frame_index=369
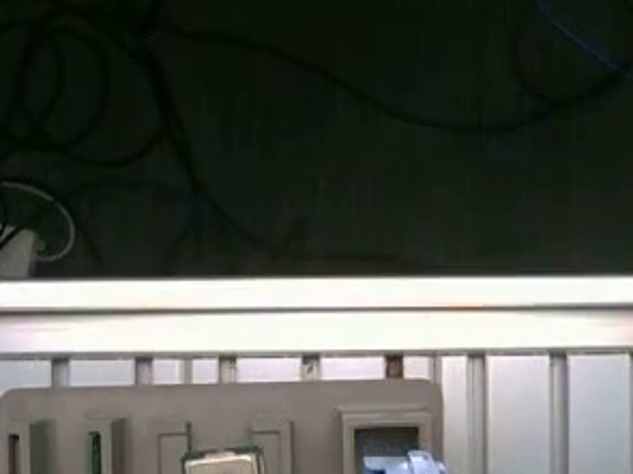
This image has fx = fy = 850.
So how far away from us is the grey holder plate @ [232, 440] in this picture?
Roughly 1.3 ft.

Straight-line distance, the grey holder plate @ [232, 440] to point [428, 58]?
Roughly 3.2 ft.

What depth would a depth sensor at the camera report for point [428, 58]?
Roughly 4.2 ft.

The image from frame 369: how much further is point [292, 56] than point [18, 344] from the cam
Roughly 2.8 ft.

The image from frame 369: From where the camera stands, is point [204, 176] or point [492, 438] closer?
Point [492, 438].

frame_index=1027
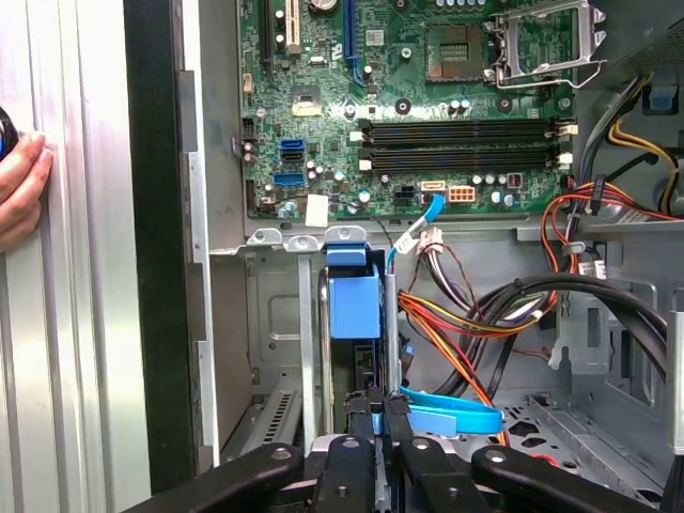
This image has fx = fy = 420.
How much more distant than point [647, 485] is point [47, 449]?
Roughly 0.4 ft.

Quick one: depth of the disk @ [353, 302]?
Roughly 0.6 ft.

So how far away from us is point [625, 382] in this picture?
Roughly 1.1 ft.

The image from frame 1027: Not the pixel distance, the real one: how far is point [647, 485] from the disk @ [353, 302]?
Roughly 0.6 ft.

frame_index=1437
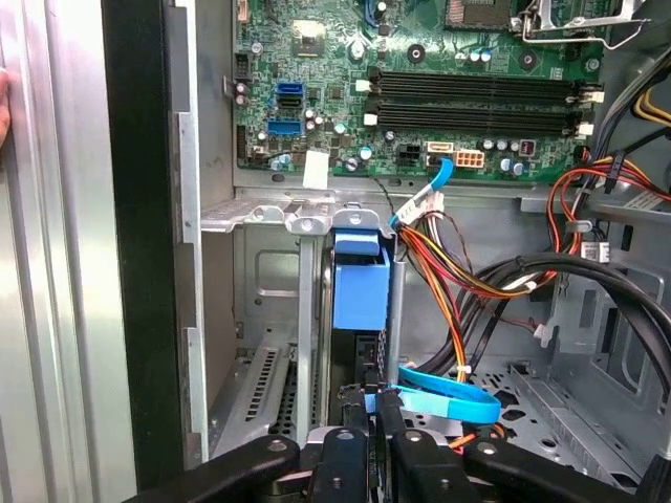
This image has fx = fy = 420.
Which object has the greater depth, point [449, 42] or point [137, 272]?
Point [449, 42].

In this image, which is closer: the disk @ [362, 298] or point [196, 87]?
Point [196, 87].

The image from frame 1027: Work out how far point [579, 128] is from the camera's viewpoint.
Roughly 1.0 ft.

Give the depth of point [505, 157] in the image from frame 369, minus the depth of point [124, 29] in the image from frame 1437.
3.7 ft.

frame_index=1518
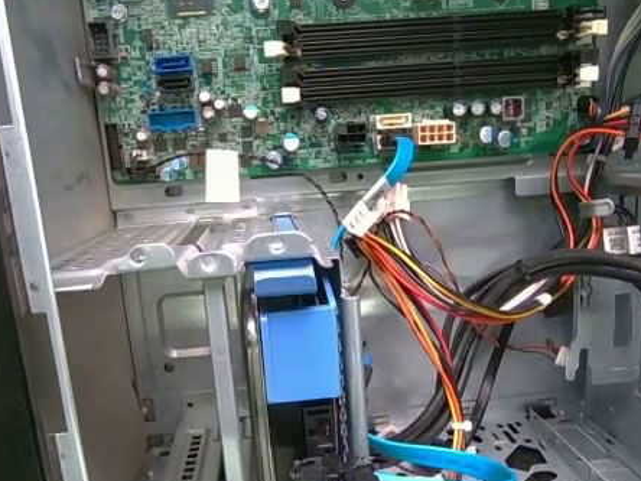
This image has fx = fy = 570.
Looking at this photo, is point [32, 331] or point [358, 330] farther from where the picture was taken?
Point [358, 330].

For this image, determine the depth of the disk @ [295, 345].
Roughly 0.5 ft.

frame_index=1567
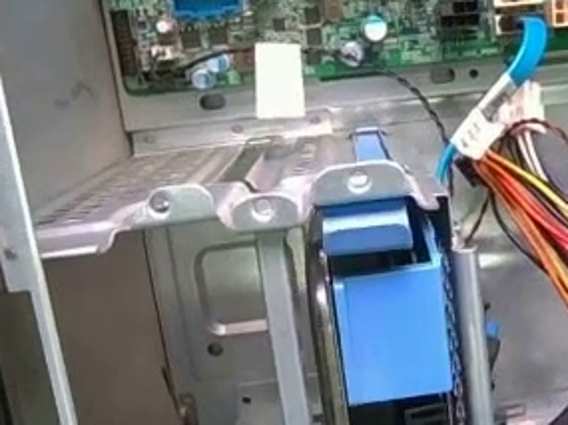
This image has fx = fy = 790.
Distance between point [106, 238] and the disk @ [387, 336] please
Roughly 0.2 ft.

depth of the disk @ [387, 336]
Roughly 0.5 ft.

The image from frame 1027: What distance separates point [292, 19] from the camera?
Roughly 1.0 ft.

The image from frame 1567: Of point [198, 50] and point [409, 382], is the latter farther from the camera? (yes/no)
No.

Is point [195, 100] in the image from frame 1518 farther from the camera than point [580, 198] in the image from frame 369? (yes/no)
No.

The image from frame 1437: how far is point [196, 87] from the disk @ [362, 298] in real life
Roughly 0.3 ft.

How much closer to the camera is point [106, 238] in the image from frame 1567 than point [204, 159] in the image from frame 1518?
0.4 ft.

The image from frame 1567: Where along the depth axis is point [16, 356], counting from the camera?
Roughly 0.5 ft.

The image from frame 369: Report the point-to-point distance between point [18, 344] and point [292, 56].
Roughly 3.0 ft.

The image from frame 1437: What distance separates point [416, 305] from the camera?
Roughly 1.1 ft.

